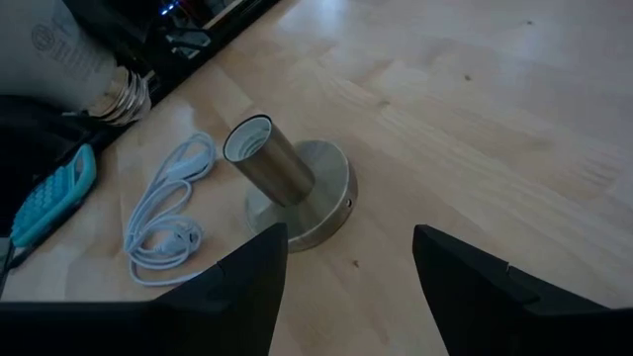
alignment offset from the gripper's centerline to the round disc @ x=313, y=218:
Left 0.015 m, then down 0.051 m
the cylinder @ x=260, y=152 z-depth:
0.204 m
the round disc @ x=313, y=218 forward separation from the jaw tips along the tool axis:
0.111 m
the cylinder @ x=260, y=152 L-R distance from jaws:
Left 0.048 m
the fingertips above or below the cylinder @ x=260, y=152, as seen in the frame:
Below
